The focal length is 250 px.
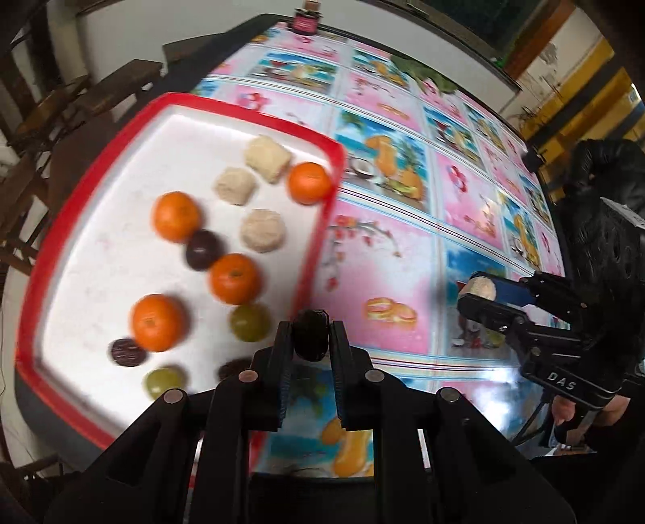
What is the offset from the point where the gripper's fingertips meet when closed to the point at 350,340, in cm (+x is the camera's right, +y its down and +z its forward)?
(3.2, 2.5, 5.5)

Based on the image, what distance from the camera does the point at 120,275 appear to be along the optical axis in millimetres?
148

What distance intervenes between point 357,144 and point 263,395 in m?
0.274

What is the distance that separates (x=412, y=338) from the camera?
19.8cm

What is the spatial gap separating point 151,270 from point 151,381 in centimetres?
8.0

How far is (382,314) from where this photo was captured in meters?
0.199

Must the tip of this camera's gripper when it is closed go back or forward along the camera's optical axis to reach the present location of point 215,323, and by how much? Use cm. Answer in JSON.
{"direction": "forward", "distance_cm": 2.9}

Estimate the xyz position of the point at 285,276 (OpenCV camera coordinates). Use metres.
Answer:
(-0.018, 0.009, 0.186)

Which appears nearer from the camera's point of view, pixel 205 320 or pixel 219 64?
pixel 205 320

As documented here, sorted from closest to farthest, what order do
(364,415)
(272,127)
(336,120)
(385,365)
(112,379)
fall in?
(364,415)
(112,379)
(385,365)
(272,127)
(336,120)

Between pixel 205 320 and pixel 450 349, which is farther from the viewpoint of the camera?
pixel 450 349

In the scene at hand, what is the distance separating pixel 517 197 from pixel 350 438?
0.495m

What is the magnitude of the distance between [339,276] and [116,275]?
0.591ft

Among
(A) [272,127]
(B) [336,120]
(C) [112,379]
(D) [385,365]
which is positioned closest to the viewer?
(C) [112,379]

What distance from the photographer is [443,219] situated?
0.841 feet

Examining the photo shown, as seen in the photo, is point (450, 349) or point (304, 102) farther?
point (304, 102)

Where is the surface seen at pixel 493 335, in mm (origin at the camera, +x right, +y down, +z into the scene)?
(214, 83, 223)

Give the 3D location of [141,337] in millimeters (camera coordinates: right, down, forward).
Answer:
(-101, 44, 119)

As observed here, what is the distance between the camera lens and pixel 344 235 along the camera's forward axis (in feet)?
0.707

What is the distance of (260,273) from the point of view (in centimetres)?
18.1

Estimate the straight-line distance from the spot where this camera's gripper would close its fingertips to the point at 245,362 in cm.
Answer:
5.7

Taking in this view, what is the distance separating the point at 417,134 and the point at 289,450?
40.2 cm

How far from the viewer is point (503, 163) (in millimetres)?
377

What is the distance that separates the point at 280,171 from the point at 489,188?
34.6cm

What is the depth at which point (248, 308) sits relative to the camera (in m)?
0.153

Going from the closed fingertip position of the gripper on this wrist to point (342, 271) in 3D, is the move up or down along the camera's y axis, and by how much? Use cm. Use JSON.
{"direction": "up", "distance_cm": 2.9}

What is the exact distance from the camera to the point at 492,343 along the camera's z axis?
21.9cm
